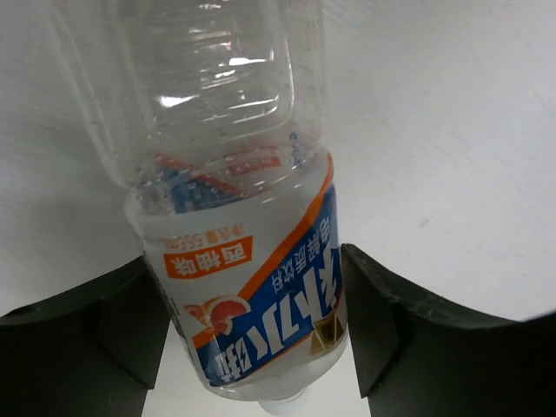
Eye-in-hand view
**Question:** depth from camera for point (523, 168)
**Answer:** 21.0 centimetres

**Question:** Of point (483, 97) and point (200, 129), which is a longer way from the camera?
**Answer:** Point (483, 97)

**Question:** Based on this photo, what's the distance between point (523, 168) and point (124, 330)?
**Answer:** 23.7 centimetres

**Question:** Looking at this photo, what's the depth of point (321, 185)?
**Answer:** 10.1 centimetres

